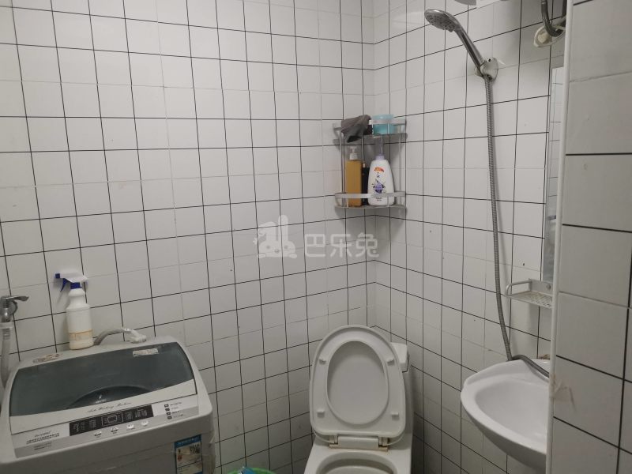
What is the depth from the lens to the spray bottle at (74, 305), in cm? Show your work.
Opposite edges: (69, 270), (85, 348)
Real span across the view ≈ 24.5 cm
Apparent span = √((85 - 69)² + (348 - 270)²) = 80 px
Focal length ≈ 490 px
Distance = focal length × real span / apparent span = 490 × 24.5 / 80 = 150.1 cm
